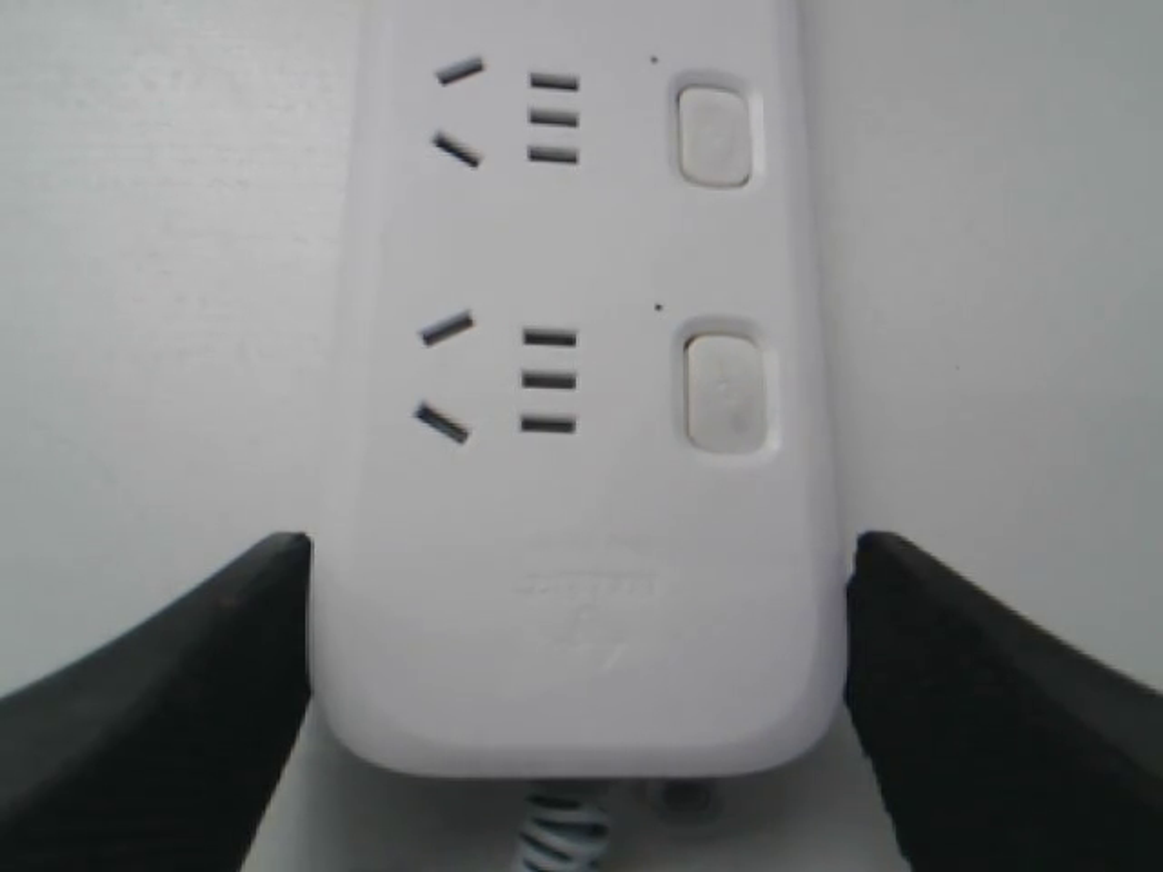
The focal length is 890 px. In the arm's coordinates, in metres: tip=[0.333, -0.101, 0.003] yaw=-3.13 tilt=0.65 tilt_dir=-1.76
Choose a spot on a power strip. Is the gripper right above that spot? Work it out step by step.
Power strip: at (582, 493)
Where the gripper would land: (590, 634)
Error right in the image ≈ -0.003 m
Error up in the image ≈ 0.017 m
Image right, in the arm's axes = (cos(yaw), sin(yaw)) = (cos(-3.13), sin(-3.13)) = (-1.000, -0.012)
Image up, in the arm's axes = (-sin(yaw), cos(yaw)) = (0.012, -1.000)
Move = error right × image right + error up × image up = -0.003 × (-1.000, -0.012) + 0.017 × (0.012, -1.000) = (0.003, -0.017) m
Goal = tip + move = (0.333, -0.101) + (0.003, -0.017) = (0.336, -0.118) m
Distance to move = √(0.003² + (-0.017)²) = 0.017 m
Lined up (within 0.02 m)? 0.017 < 0.02, so yes
